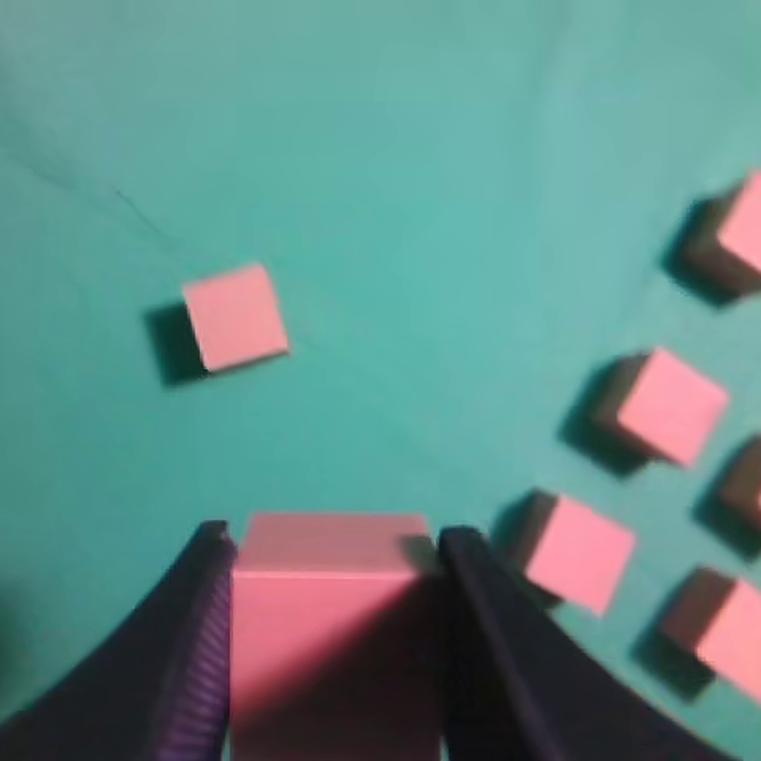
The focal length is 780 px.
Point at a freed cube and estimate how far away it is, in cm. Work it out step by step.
Pixel: (335, 590)
Opposite edges: (233, 636), (441, 639)
Span in pixels = √((441 - 233)² + (639 - 636)²) = 208 px
Physical span ≈ 2.8 cm
Distance from the camera = focal length × physical span / span in pixels = 780 × 2.8 / 208 = 10.5 cm
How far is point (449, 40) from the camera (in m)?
0.307
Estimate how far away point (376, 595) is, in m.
0.107
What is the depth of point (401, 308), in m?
0.300
